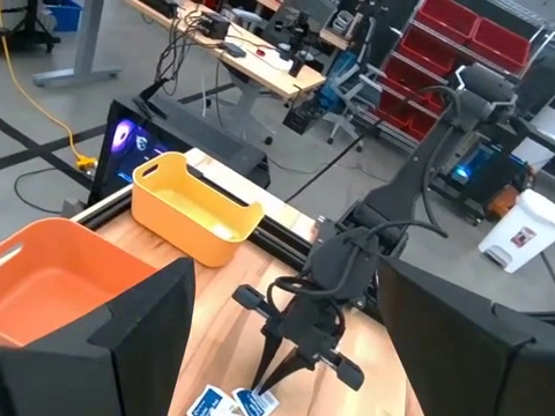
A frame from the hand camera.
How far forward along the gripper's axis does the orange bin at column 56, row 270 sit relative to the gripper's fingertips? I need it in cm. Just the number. 31.6
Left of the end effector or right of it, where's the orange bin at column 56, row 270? left
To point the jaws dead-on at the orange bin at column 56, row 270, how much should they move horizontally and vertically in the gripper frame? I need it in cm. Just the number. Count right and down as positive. (-26.1, 17.4)
